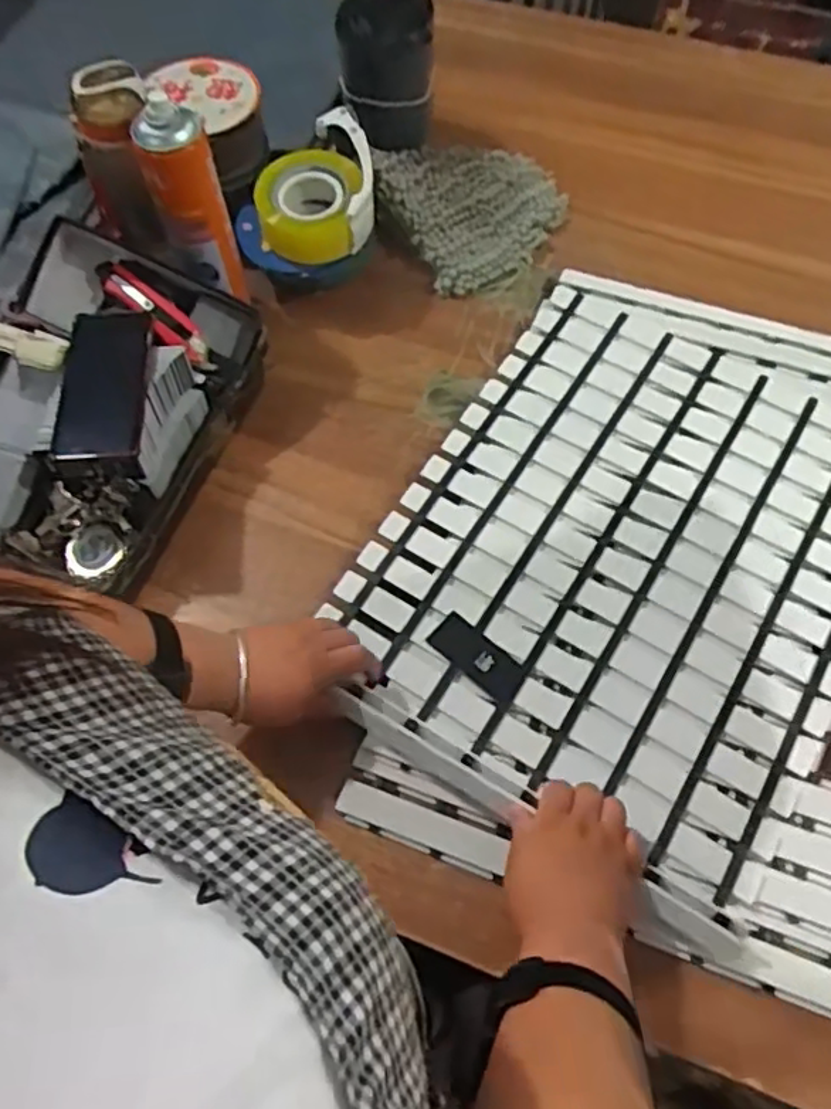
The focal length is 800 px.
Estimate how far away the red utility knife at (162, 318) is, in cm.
82.1
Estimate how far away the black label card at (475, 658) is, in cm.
71.7
